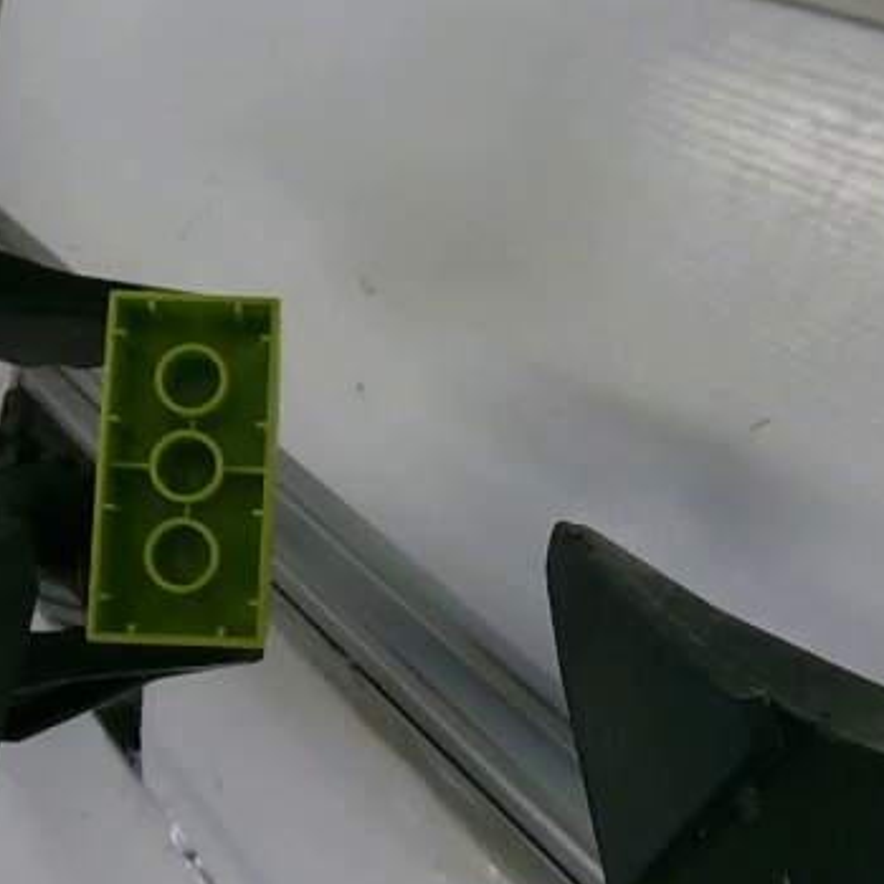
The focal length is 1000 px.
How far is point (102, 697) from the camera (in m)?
0.23
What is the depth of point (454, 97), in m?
0.36
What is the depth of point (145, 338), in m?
0.18
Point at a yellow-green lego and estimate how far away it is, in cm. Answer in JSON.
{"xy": [193, 360], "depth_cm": 18.4}
